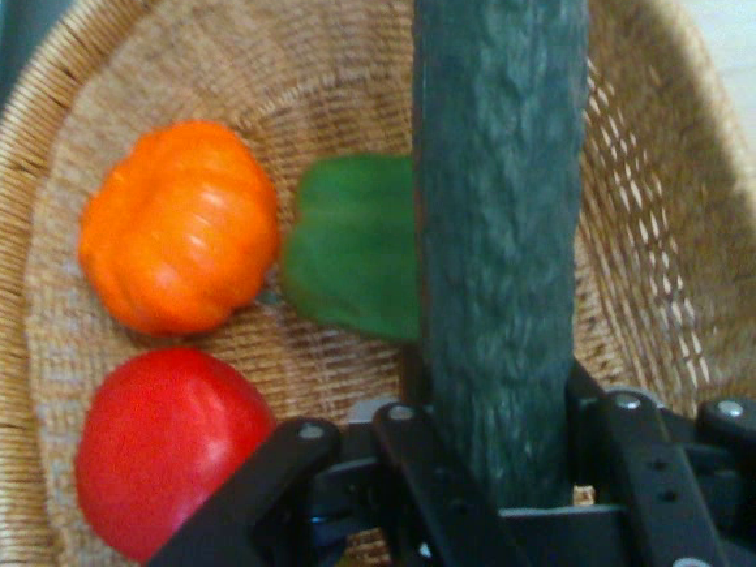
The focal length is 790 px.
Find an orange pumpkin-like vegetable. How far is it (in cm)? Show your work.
Position in the image: (177, 248)
Edges: (98, 292), (261, 169)
Size in pixels = √((261 − 98)² + (292 − 169)²) = 204 px
Physical size ≈ 7.2 cm
Distance from the camera = focal length × physical size ÷ size in pixels = 790 × 7.2 ÷ 204 = 27.9 cm
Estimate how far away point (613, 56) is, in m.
0.251
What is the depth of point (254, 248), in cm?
27.3
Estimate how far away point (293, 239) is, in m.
0.270
